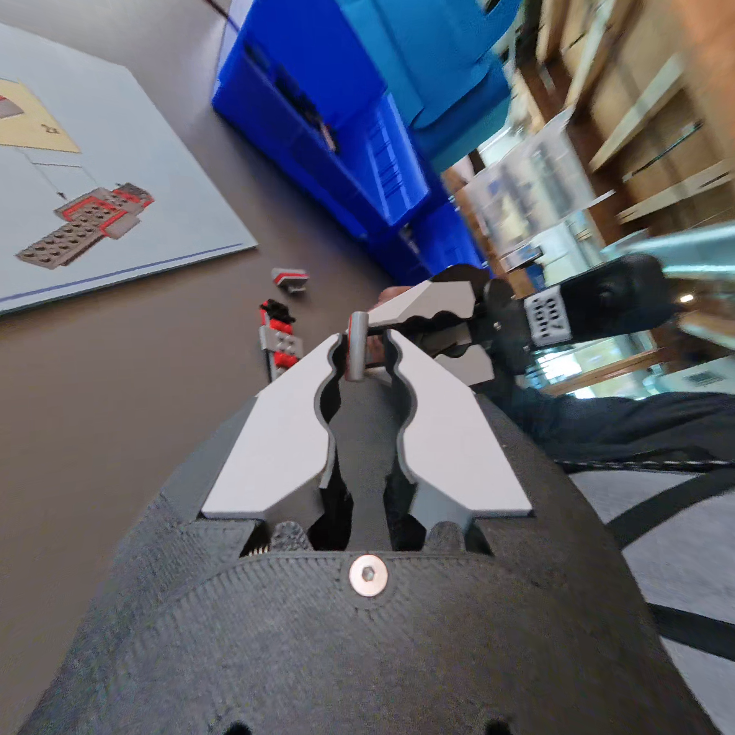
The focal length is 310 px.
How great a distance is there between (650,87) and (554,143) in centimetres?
388.9

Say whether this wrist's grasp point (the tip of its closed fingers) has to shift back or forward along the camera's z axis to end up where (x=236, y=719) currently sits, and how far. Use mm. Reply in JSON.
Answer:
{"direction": "back", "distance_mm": 115}

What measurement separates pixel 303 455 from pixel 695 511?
0.309m

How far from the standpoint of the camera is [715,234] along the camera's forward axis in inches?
110.27

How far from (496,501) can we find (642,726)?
0.033 metres

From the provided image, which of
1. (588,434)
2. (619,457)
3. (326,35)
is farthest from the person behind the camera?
(326,35)

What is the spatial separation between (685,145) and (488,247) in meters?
4.398

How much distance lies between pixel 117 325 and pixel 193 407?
0.046 m

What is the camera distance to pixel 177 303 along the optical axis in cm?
15.9

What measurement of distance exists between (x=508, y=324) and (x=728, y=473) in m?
0.213

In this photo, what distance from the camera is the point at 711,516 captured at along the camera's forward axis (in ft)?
0.719

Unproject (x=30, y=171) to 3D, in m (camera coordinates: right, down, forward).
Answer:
(-0.140, -0.081, 0.128)

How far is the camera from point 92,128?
0.522 feet

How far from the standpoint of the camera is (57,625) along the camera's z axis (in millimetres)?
88

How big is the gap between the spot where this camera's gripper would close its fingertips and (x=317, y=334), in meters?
0.104

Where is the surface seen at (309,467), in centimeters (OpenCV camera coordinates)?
(-1.4, 2.4, 7.3)

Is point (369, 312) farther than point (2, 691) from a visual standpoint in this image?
Yes

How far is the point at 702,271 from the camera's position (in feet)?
10.476

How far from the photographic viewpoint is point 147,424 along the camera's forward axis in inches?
4.98

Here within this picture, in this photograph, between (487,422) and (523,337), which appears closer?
(487,422)

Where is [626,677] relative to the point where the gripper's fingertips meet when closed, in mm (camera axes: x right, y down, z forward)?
(34, 57, -112)

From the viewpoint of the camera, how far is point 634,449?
30.6 cm

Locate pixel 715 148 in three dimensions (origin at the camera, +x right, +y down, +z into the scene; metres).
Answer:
(3.758, -2.366, 3.329)

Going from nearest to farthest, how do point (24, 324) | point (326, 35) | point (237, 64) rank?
point (24, 324) → point (237, 64) → point (326, 35)

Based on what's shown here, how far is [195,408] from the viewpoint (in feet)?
0.474

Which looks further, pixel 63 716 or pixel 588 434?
pixel 588 434

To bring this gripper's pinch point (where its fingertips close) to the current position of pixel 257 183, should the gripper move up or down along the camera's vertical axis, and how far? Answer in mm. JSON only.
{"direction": "up", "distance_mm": 142}
